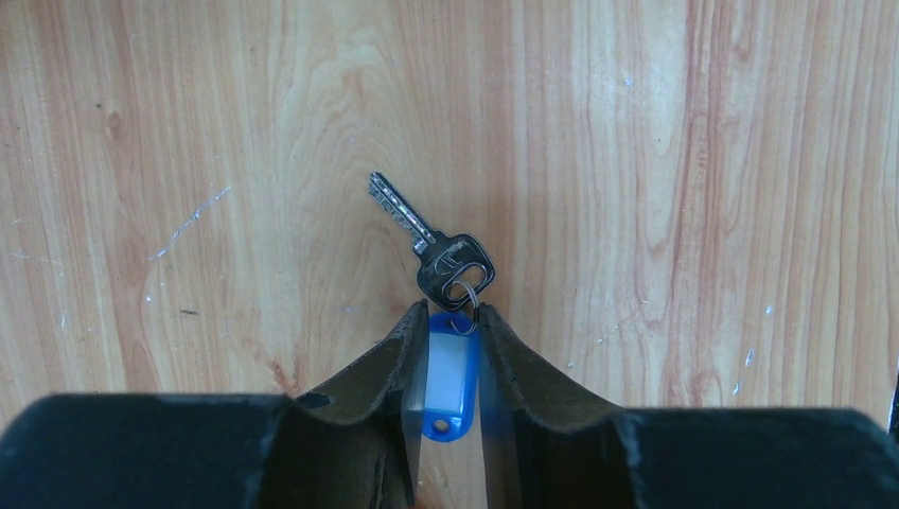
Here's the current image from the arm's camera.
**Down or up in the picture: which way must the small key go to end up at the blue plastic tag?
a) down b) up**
a

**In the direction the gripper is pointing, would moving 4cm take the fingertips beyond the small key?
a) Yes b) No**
a

